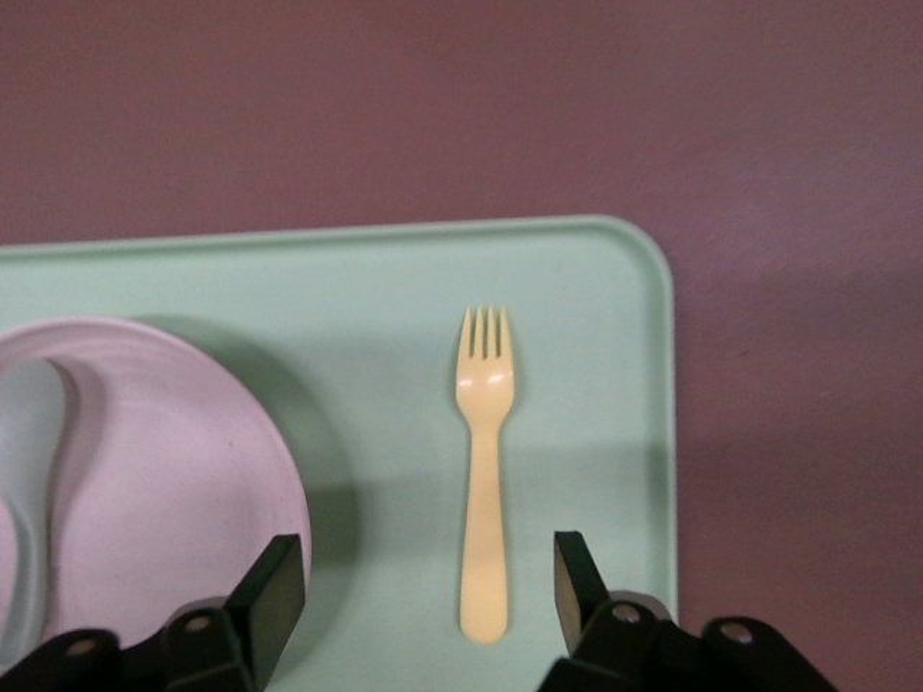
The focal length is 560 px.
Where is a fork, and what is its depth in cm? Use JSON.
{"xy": [485, 346], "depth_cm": 26.2}
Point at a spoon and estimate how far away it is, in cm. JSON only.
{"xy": [31, 382], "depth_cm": 24.7}
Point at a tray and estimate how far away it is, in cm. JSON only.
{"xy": [338, 323], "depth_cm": 26.3}
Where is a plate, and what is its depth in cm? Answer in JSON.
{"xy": [175, 482], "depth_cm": 26.7}
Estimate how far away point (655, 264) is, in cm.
24.8
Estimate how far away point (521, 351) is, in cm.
25.9
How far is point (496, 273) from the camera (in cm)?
25.8
